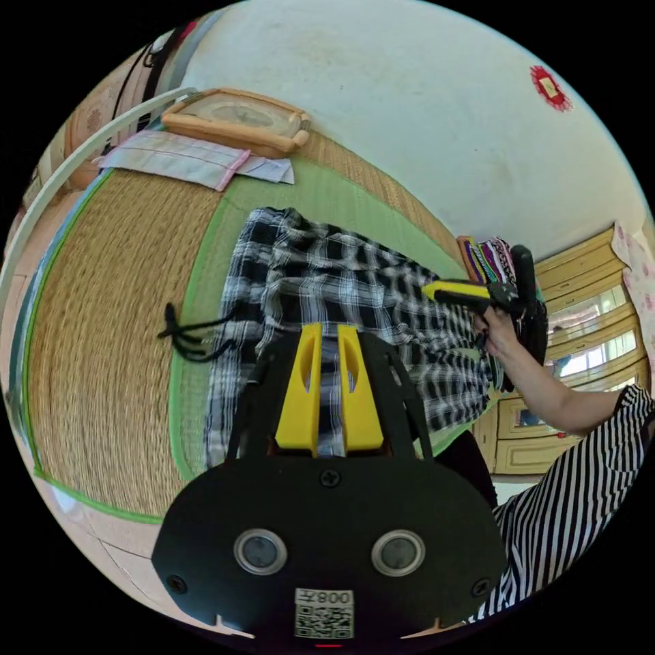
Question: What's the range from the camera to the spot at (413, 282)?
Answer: That's 39.5 centimetres.

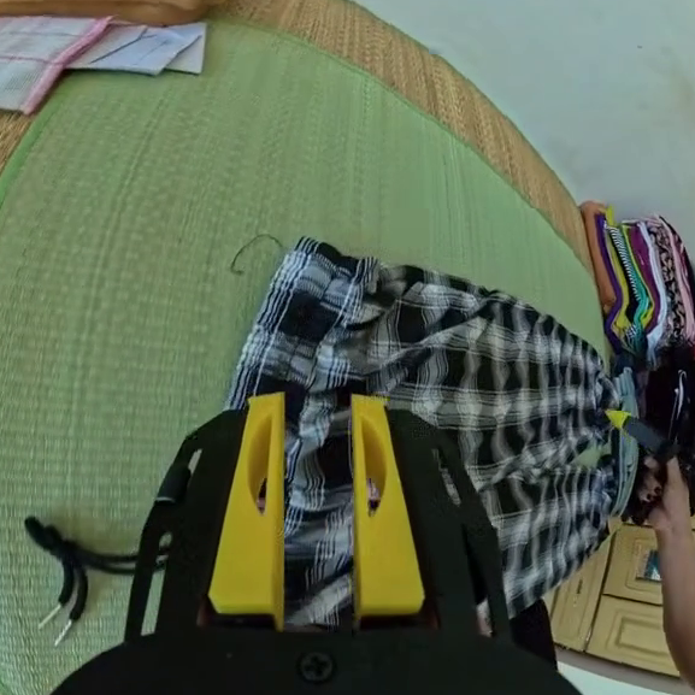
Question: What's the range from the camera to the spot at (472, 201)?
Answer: That's 38.7 centimetres.

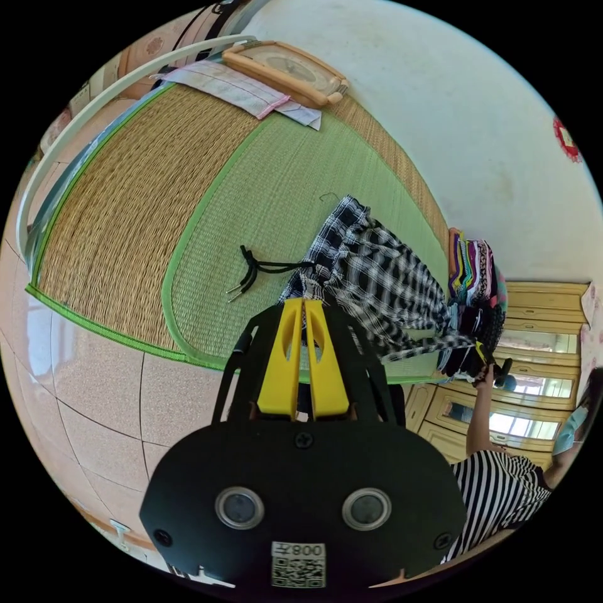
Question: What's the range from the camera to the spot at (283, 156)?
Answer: That's 22.8 centimetres.

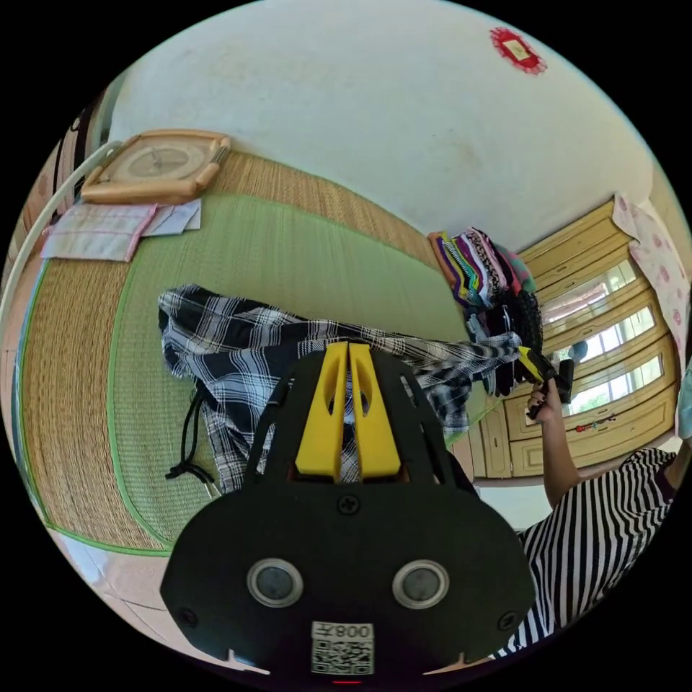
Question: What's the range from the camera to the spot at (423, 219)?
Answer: That's 74.9 centimetres.

